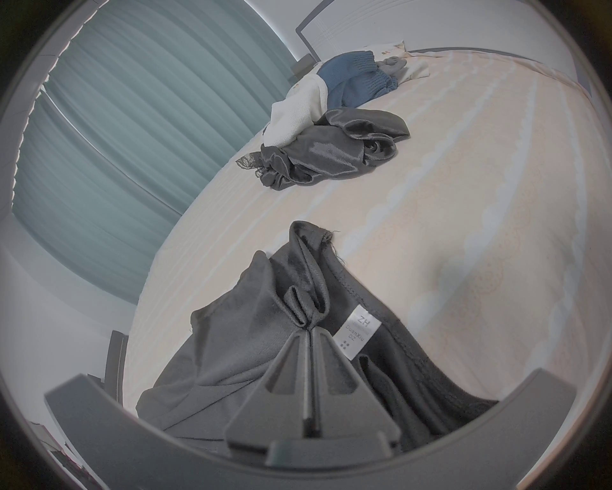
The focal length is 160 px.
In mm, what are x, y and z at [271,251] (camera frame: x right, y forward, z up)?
(-40, 192, -7)

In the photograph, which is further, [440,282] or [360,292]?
[360,292]

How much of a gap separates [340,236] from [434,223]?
7.8 cm

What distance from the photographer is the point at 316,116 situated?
24.2 centimetres

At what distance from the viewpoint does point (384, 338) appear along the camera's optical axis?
0.282 ft

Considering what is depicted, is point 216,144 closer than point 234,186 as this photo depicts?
No

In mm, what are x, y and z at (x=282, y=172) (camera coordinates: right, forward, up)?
(-36, 240, 112)

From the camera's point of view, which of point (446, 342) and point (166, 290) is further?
point (166, 290)

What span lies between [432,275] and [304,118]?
0.280 meters

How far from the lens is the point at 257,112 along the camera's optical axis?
1.138 meters

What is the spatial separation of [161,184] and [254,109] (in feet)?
3.403

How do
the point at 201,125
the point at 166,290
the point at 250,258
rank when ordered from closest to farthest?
the point at 250,258, the point at 166,290, the point at 201,125

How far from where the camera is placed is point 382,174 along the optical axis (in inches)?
6.16

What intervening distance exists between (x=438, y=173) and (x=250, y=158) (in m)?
0.282

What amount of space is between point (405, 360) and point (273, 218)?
0.699 feet

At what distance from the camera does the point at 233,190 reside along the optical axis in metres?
0.443

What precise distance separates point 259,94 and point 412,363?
1703 mm

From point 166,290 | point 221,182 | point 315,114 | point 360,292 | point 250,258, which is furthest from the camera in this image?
point 221,182

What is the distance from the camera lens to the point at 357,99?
11.00 inches

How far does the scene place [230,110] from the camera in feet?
3.416

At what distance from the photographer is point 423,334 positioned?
0.251ft

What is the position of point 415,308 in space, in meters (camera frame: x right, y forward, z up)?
(0.068, 0.086, -0.039)

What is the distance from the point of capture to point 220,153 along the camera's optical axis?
1213 mm
